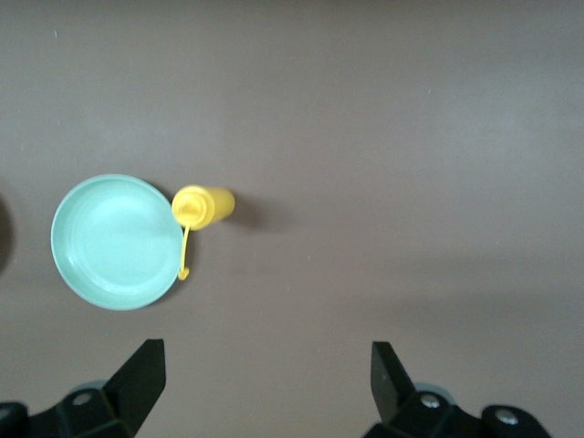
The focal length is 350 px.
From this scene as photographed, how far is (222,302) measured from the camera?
1.792ft

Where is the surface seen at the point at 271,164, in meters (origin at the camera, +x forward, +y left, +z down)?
(0.519, 0.033, -0.082)

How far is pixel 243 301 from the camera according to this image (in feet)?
1.787

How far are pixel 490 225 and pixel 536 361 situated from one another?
0.228 meters

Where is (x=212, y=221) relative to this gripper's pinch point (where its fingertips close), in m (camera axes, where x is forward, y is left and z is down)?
(0.244, 0.084, -0.059)

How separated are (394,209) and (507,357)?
293 mm

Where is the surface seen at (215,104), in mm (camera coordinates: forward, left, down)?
(512, 114, -169)

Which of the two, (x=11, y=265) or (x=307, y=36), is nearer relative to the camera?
(x=307, y=36)

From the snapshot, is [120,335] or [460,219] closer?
[460,219]

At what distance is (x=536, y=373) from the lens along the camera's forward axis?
54.3 cm

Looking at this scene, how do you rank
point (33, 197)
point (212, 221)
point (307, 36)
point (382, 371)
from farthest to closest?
point (33, 197), point (307, 36), point (212, 221), point (382, 371)

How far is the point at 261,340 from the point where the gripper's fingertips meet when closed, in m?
0.410

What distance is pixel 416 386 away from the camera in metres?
0.551

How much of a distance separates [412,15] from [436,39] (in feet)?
0.156

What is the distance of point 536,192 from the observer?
0.511 metres

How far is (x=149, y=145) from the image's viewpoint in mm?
522

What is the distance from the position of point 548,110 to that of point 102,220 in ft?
2.201

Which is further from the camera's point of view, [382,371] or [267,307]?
[267,307]

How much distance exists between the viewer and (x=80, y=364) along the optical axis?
0.567 meters

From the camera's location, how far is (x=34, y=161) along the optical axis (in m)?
0.531

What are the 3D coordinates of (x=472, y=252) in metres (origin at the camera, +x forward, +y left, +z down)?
(0.524, -0.265, 0.047)

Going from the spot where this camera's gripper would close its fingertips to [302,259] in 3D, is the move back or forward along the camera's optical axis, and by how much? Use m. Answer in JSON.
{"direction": "forward", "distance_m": 0.369}

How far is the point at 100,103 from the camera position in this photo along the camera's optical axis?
517 millimetres

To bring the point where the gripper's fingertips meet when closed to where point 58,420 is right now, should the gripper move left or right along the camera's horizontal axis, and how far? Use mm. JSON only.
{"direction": "left", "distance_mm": 55}

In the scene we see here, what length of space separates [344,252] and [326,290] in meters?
0.065

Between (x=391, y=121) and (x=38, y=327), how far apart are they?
2.083 ft

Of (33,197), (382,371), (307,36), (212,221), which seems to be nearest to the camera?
(382,371)
